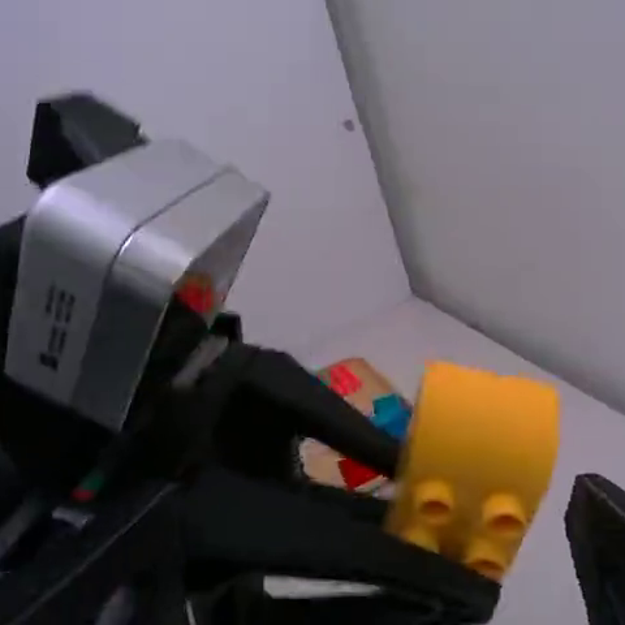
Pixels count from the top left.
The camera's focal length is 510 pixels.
### I'd like to know the width of the yellow block build near (481, 448). [meters] Reply in plain English.
Maybe 0.032 meters.

